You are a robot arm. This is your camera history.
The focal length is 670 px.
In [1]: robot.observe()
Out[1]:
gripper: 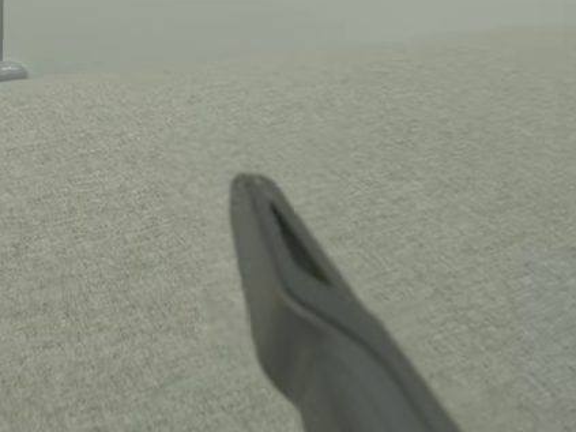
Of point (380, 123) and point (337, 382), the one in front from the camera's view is point (337, 382).
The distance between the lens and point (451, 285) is 9.2 inches.
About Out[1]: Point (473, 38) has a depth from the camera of 19.4 inches.
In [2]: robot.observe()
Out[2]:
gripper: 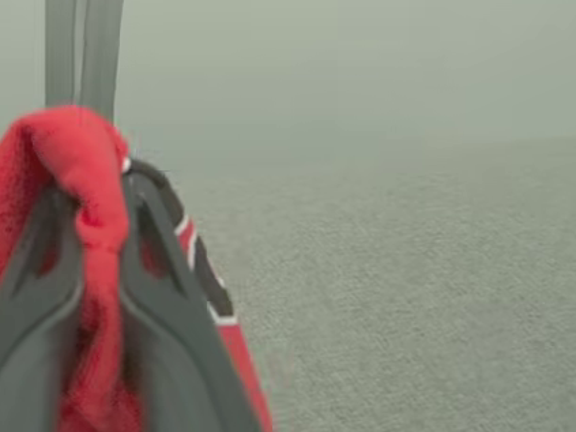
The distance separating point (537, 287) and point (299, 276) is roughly 5.2 inches.
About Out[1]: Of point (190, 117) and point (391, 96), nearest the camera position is point (190, 117).
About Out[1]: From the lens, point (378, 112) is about 13.3 inches away.
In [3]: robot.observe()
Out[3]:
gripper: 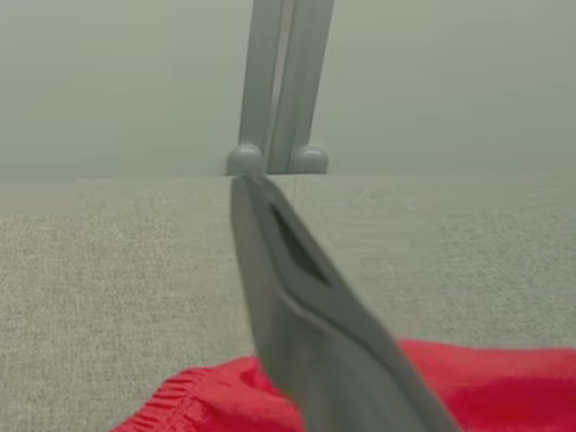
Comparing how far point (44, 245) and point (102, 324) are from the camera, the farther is point (44, 245).
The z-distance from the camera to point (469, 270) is 14.5 inches.
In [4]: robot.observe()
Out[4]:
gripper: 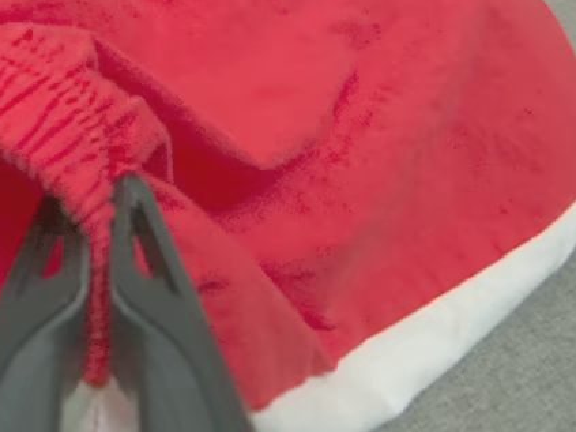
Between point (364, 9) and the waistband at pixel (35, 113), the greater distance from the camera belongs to point (364, 9).
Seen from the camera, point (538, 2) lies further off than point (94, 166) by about 7.2 inches.
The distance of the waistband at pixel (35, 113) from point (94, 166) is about 0.5 inches.
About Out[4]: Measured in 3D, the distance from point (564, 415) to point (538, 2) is 5.8 inches.
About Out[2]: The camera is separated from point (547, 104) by 40.1 inches.
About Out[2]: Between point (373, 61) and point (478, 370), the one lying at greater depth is point (373, 61).
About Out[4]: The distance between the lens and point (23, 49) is 3.7 inches.
